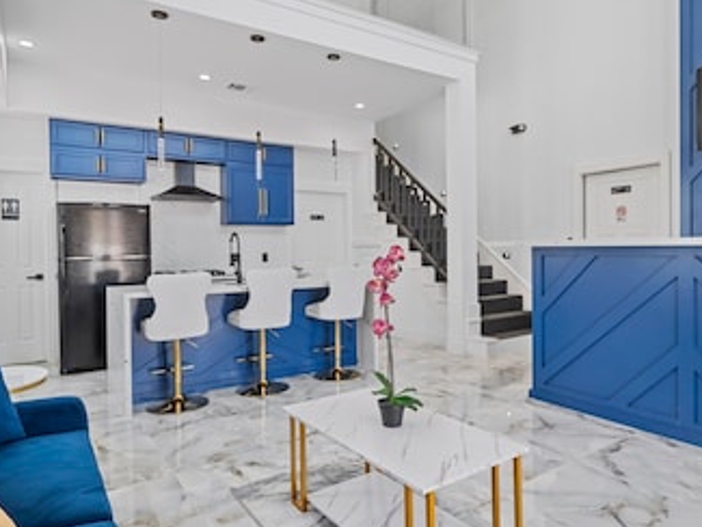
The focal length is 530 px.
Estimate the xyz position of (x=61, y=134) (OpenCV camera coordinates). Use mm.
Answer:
(-3137, -1404, 6089)

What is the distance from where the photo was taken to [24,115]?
237 inches

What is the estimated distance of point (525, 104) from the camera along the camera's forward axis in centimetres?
709

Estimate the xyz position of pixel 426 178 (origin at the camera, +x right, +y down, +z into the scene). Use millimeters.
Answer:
(1274, -1382, 8593)

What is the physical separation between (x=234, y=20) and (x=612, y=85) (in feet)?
14.2

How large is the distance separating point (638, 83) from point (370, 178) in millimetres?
3749

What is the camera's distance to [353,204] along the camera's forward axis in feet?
26.4

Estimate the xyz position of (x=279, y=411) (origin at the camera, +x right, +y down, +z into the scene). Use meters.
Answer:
(-0.51, 1.11, 3.99)

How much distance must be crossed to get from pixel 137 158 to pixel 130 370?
3.13 meters

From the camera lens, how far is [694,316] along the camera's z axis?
3.00 meters

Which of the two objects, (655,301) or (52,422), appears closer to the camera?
(52,422)

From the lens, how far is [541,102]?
689 centimetres

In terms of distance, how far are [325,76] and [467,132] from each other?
5.57ft

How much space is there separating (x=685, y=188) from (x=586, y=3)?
9.03ft

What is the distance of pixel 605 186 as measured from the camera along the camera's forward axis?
20.0ft

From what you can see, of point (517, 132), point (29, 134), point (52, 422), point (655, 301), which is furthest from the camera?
point (517, 132)

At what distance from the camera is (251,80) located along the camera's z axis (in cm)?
590

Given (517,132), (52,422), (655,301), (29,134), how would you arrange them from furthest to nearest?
(517,132)
(29,134)
(655,301)
(52,422)

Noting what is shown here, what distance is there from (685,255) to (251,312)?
10.3 ft

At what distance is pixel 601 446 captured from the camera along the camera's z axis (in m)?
3.08

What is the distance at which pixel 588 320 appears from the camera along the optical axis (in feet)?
11.8

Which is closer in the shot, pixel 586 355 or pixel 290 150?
pixel 586 355

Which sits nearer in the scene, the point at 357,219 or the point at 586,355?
the point at 586,355
